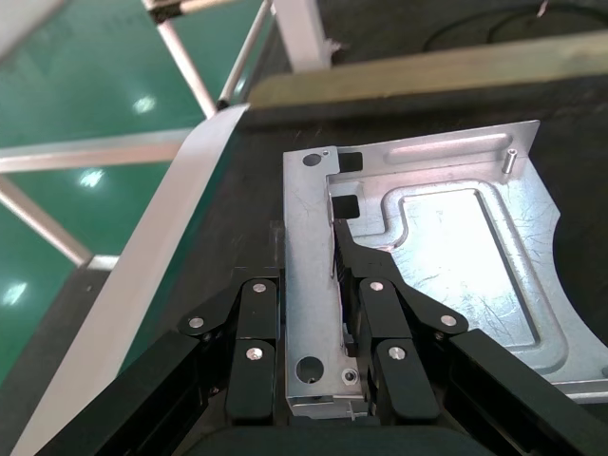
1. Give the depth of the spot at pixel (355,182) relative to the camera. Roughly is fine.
22 cm.
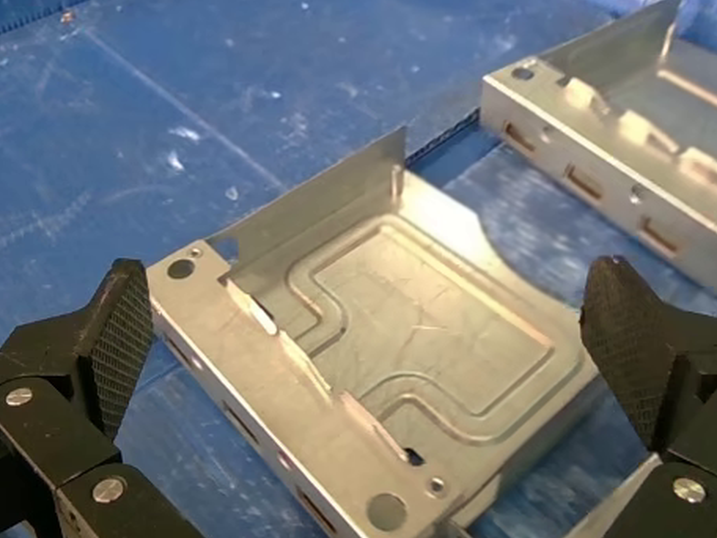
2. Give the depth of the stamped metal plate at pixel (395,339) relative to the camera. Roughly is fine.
21 cm.
